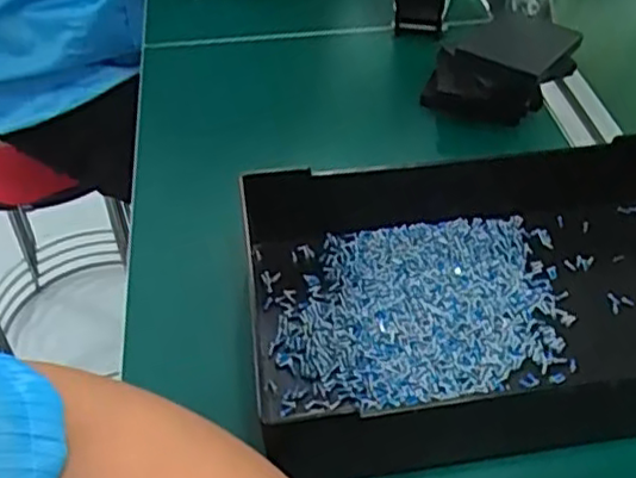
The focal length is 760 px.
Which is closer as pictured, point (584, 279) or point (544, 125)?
point (584, 279)

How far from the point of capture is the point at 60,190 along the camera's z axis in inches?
36.92

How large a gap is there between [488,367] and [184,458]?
0.562ft

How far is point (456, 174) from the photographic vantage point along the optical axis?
44.0cm

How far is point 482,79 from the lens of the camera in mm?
542

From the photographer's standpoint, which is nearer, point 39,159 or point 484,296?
point 484,296

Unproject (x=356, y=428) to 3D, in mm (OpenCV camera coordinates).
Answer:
(16, 77, 309)

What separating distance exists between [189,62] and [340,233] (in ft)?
1.11

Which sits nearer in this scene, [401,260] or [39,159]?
[401,260]

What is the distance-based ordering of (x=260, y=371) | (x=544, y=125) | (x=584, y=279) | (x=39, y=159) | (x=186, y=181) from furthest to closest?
(x=186, y=181)
(x=39, y=159)
(x=544, y=125)
(x=584, y=279)
(x=260, y=371)

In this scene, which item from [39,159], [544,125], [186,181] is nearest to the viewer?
[544,125]

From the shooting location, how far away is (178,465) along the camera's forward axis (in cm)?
26.2

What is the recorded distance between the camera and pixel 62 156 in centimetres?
87.8

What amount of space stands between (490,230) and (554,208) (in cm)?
4.6

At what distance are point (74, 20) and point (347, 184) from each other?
0.51 m

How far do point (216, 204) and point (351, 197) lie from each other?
0.73 m

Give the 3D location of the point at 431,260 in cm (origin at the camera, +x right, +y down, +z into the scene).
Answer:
(6.4, 1.2, 42.6)

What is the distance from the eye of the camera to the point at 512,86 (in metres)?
0.49

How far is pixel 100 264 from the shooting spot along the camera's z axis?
143.2 cm

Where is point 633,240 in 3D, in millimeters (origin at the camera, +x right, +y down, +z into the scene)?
(185, 1, 437)

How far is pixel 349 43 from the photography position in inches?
26.66

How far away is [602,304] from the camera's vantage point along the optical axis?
0.40 m

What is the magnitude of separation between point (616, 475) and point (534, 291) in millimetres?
107
